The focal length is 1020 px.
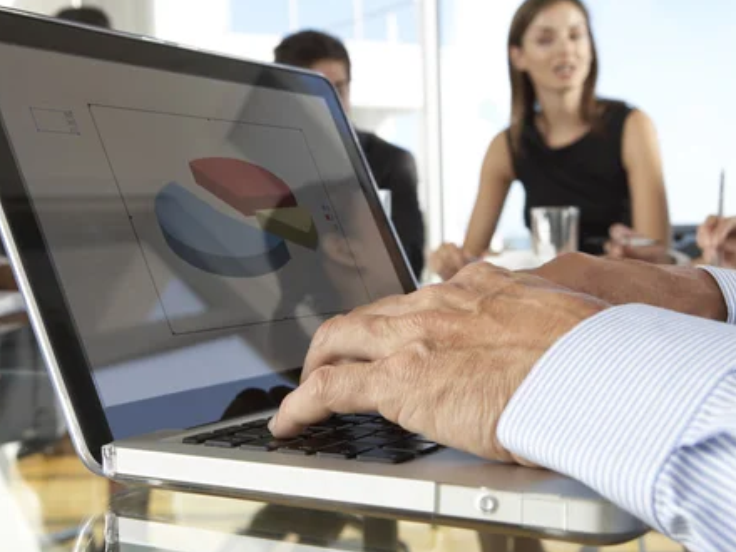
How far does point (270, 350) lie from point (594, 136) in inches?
115

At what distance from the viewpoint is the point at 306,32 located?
10.6 feet

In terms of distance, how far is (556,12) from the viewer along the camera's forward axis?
346cm

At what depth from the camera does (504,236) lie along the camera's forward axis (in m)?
5.14

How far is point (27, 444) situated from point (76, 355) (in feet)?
0.34

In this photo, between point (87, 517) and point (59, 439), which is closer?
point (87, 517)

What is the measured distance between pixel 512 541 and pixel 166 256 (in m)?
0.28

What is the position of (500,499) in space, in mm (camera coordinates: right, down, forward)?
(44, 73, 331)

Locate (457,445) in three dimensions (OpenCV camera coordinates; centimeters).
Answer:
(3, 6, 38)

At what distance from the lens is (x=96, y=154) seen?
0.55 meters

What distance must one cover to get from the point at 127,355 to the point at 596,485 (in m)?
0.27

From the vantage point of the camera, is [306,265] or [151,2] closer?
[306,265]

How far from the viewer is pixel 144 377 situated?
1.62 ft

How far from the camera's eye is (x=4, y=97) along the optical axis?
518 mm

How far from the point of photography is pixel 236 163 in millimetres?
637

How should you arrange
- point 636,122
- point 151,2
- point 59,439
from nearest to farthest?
point 59,439 < point 636,122 < point 151,2

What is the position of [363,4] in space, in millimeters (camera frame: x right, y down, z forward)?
(-20, -1329, 4999)

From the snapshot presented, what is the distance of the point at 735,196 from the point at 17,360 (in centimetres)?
480

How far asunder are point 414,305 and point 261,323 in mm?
148

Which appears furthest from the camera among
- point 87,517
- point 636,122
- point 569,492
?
point 636,122

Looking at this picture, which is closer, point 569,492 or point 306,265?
point 569,492

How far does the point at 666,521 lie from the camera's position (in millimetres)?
299

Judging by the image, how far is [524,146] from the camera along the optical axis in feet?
11.4
